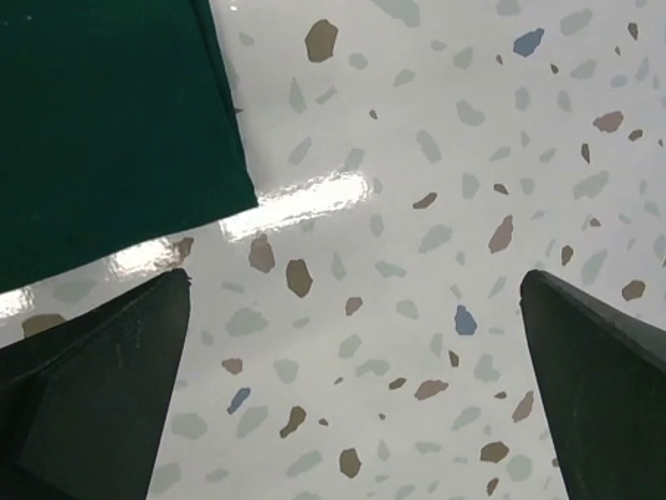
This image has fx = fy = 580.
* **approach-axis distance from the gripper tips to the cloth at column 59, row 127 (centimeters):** 9.2
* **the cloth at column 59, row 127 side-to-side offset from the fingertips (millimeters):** 118 left
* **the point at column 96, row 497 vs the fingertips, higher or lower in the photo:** lower
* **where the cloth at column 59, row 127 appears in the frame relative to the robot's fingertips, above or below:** above
